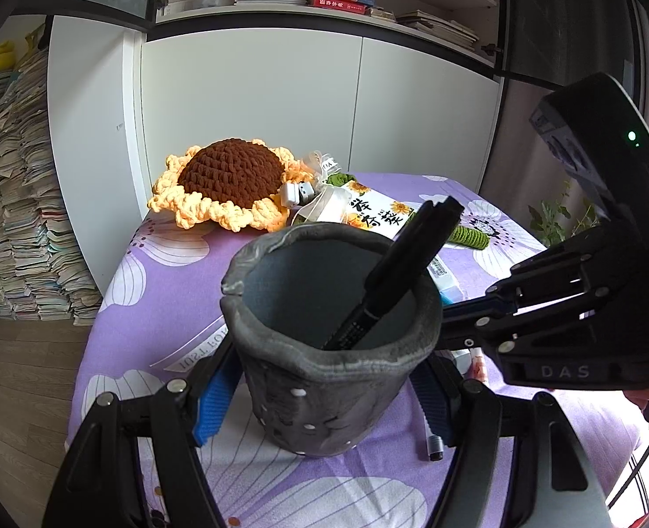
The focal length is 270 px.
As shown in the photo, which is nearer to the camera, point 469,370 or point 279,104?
point 469,370

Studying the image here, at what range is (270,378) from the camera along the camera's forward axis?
0.224 ft

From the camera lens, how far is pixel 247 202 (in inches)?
10.58

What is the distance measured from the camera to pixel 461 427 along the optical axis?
0.062 metres

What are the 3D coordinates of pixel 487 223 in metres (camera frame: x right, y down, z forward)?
(0.256, -0.063, 0.367)

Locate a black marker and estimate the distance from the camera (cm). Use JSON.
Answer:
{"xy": [397, 274], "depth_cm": 7.9}

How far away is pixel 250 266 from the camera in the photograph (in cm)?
8.9

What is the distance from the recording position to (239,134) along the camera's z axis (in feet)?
1.842

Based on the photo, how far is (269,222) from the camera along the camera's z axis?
270 millimetres

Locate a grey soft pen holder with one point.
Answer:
[327,353]

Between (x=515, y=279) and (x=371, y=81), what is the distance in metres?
0.634

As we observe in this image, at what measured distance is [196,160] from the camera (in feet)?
0.903

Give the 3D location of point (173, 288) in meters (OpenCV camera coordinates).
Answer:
(-0.133, 0.022, 0.211)

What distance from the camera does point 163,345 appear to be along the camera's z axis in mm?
163

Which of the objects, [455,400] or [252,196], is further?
[252,196]

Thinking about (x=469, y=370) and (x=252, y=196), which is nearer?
(x=469, y=370)

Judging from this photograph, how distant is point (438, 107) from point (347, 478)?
84.2 centimetres

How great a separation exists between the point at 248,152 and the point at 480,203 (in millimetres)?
411

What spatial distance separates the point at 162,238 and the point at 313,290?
0.239 m
